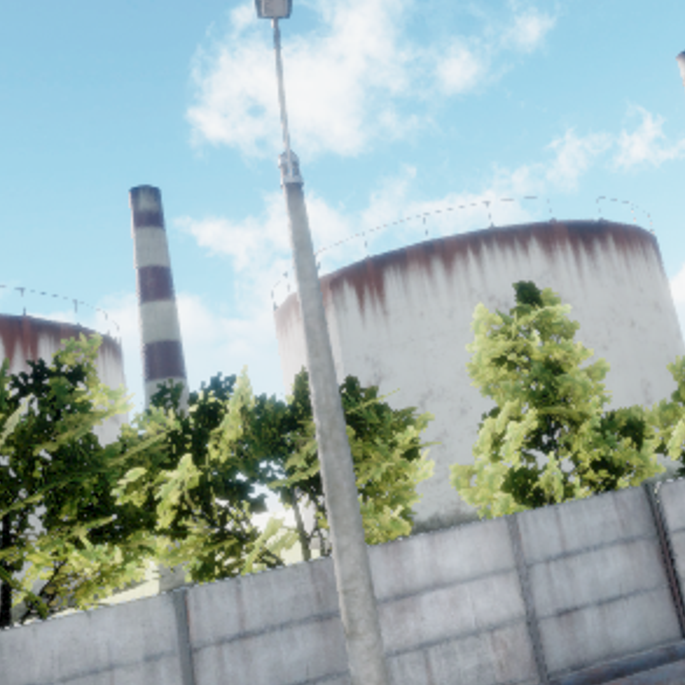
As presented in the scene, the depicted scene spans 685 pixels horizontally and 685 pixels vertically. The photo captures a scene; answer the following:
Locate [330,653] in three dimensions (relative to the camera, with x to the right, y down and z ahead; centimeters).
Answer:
(-8, 523, 1303)

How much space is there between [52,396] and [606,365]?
454 inches

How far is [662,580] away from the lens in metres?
13.6

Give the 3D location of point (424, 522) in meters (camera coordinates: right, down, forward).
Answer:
(9.08, 18.90, 78.75)

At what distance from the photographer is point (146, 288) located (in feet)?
248

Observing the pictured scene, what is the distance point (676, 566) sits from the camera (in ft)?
44.5

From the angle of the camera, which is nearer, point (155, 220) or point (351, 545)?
point (351, 545)

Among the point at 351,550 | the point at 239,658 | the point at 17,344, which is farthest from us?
the point at 17,344

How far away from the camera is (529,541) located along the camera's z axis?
13.7 m

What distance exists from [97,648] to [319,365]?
269 inches

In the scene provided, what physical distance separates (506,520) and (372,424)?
420 cm

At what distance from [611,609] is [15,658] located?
992 centimetres

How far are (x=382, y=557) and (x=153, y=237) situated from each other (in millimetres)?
67510

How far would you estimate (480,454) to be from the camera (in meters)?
17.2

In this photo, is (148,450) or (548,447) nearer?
(148,450)

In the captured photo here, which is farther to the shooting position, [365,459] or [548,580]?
[365,459]

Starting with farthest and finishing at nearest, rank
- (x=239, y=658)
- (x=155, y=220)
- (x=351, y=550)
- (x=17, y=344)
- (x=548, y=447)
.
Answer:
(x=17, y=344) > (x=155, y=220) > (x=548, y=447) > (x=239, y=658) > (x=351, y=550)

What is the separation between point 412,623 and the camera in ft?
43.6

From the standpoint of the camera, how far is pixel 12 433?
14604mm

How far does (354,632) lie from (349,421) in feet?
29.6

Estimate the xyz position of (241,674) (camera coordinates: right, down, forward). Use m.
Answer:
(-1.50, 5.40, 12.91)

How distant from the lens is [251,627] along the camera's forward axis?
1305 centimetres

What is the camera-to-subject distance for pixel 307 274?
9.40m
